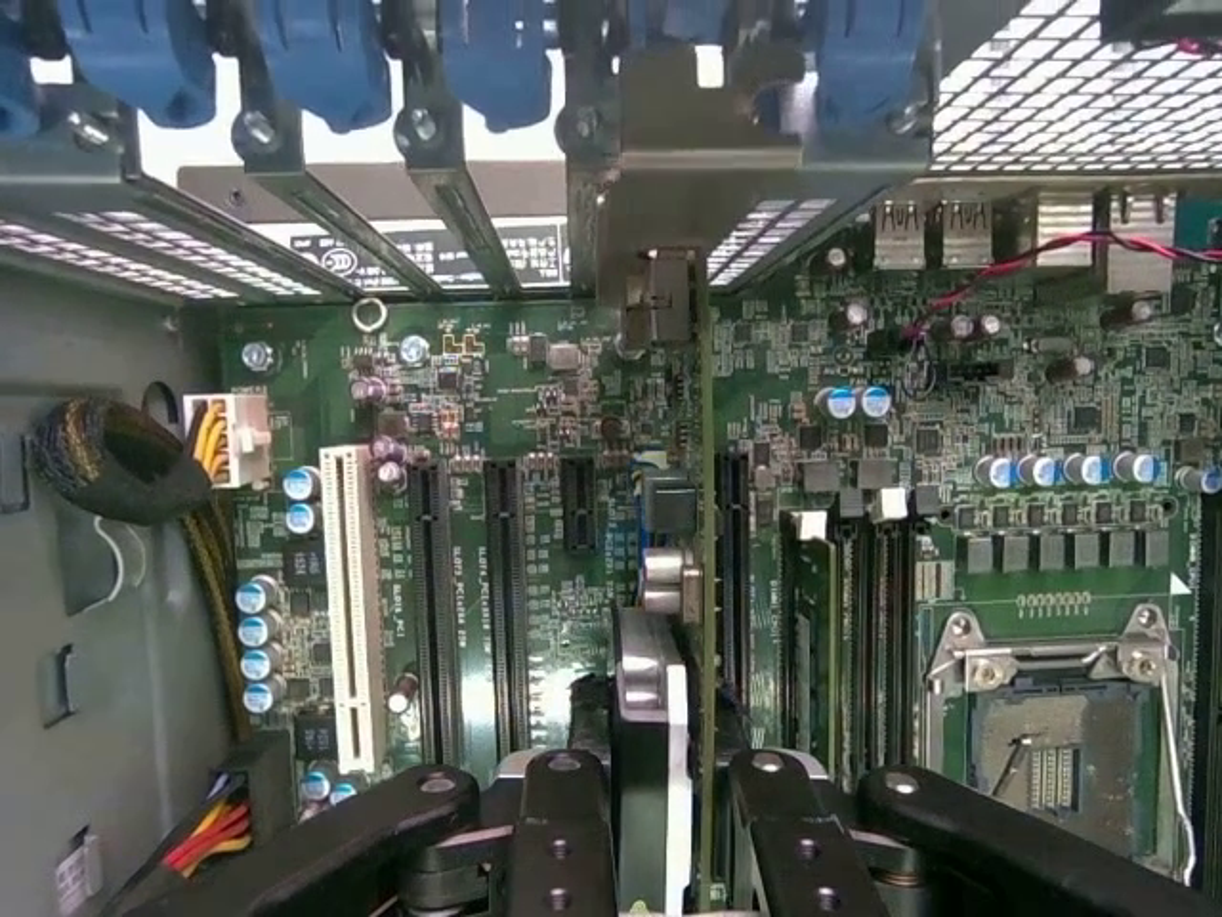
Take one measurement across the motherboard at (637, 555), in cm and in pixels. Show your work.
Physical size ≈ 27.1 cm
Edges: (238, 545), (1198, 570)
Size in pixels = √((1198 − 238)² + (570 − 545)²) = 960 px
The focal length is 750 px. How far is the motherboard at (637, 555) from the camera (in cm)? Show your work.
Distance = focal length × physical size / size in pixels = 750 × 27.1 / 960 = 21.2 cm
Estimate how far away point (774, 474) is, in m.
0.21
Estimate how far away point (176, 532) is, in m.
0.19
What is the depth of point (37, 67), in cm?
8.7
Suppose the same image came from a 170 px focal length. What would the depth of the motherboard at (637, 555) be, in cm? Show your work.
Distance = focal length × physical size / size in pixels = 170 × 27.1 / 960 = 4.8 cm
